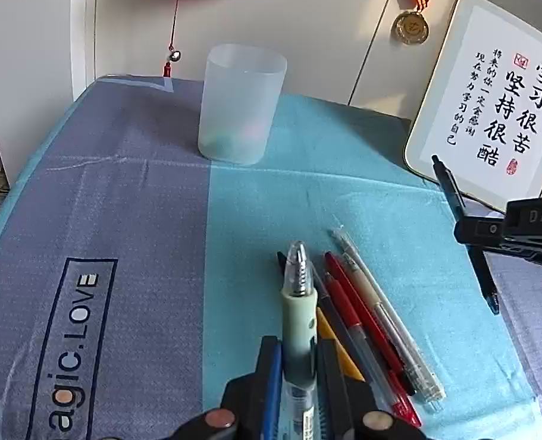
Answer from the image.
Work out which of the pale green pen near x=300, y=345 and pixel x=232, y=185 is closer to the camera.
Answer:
The pale green pen near x=300, y=345
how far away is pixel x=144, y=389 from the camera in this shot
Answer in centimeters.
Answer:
About 17.8 cm
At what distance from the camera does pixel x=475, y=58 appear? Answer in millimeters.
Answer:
About 342 mm
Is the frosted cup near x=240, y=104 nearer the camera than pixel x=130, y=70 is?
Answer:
Yes
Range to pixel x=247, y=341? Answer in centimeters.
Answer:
About 21.4 cm
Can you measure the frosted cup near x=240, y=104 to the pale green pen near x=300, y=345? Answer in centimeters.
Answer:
About 23.6 cm
